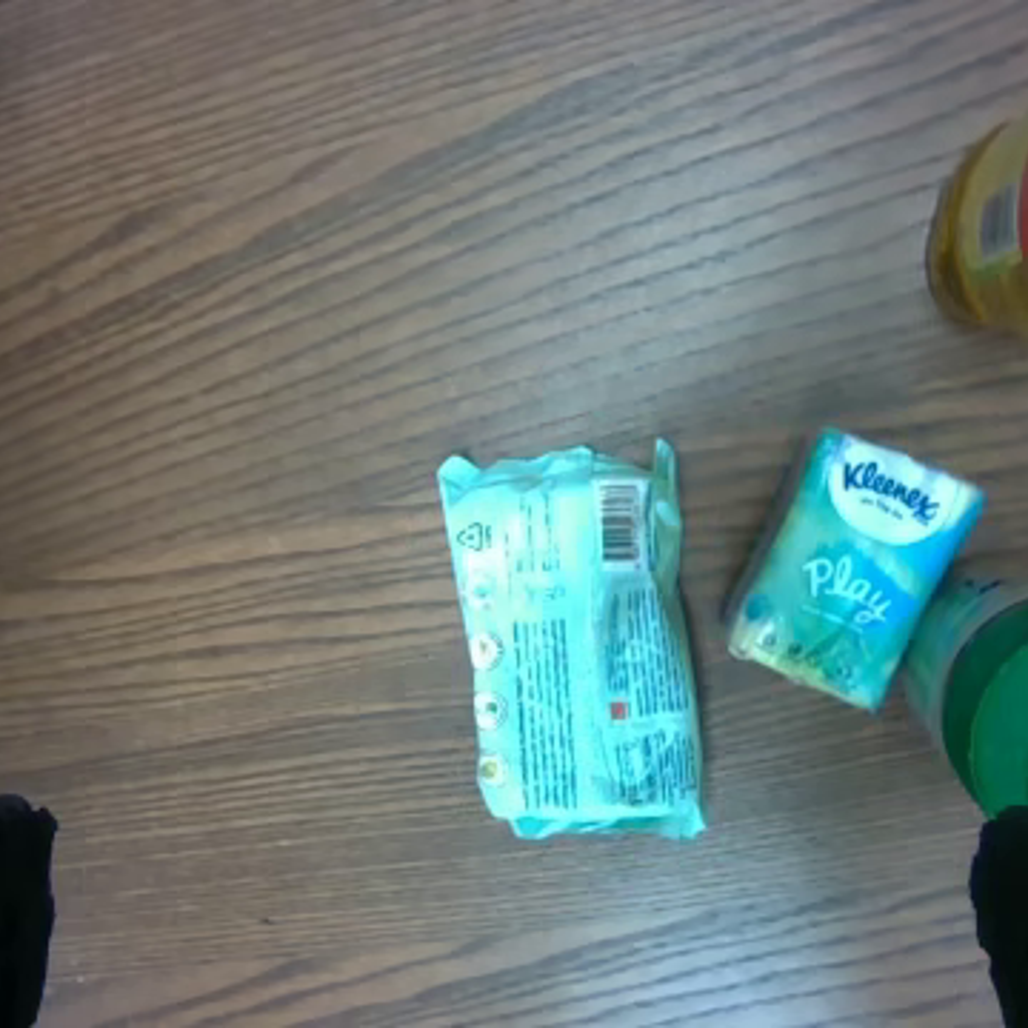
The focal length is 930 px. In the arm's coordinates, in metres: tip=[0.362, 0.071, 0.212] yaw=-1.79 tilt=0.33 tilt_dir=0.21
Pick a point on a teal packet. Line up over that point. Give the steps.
Teal packet: at (563, 523)
Going straight down, the gripper lands at: (626, 543)
Error right in the picture ≈ -0.020 m
Error up in the picture ≈ 0.005 m
Picture right, in the arm's axes = (cos(yaw), sin(yaw)) = (cos(-1.79), sin(-1.79)) = (-0.217, -0.976)
Picture up, in the arm's axes = (-sin(yaw), cos(yaw)) = (0.976, -0.217)
Move = error right × picture right + error up × picture up = -0.020 × (-0.217, -0.976) + 0.005 × (0.976, -0.217) = (0.009, 0.018) m
New position = tip + move = (0.362, 0.071) + (0.009, 0.018) = (0.371, 0.089) m
Length of the move = √(0.009² + 0.018²) = 0.02012 m
Lined up already (within 0.02 m)? 0.02012 ≥ 0.02, so no
